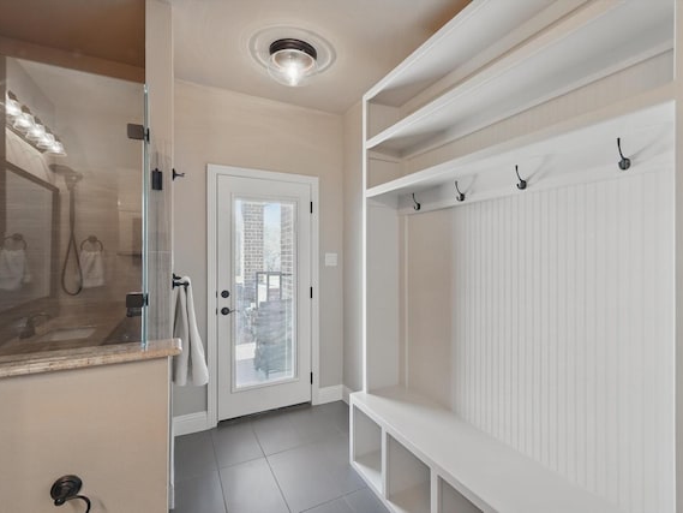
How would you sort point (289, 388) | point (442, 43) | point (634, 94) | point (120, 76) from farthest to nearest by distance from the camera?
1. point (289, 388)
2. point (120, 76)
3. point (442, 43)
4. point (634, 94)

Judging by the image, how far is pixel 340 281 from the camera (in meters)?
3.29

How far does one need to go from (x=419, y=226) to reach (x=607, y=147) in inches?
43.4

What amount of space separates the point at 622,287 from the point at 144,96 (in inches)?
85.0

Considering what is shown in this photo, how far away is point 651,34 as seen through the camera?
1.07 m

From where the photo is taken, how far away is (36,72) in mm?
1632

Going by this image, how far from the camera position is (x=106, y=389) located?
1.30 metres

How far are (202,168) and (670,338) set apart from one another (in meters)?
2.87

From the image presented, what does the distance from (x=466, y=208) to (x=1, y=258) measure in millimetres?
2128

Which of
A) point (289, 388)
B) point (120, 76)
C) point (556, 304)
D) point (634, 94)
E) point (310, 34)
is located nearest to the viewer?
point (634, 94)

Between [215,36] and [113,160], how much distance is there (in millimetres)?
963

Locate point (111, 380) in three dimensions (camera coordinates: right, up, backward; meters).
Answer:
(-0.84, -0.45, -1.30)

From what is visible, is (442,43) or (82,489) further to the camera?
(442,43)

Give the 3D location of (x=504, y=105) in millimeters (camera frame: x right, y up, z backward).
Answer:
(769, 711, -1593)

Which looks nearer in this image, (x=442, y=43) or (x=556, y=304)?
(x=556, y=304)

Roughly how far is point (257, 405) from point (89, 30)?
2.80m

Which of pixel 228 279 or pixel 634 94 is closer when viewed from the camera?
pixel 634 94

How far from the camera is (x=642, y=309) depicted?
1.11 m

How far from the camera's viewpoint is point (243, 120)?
2.89 metres

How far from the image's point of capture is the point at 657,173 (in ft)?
3.51

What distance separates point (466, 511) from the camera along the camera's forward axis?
155 cm

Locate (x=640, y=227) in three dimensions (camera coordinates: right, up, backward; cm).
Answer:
(100, 10, -112)

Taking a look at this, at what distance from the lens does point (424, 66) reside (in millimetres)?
1837
